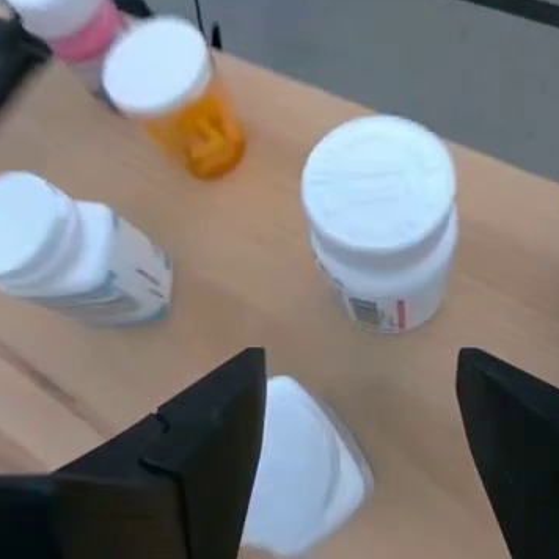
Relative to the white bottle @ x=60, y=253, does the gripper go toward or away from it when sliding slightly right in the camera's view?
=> away from
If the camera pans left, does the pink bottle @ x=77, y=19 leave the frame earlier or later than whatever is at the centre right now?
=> later
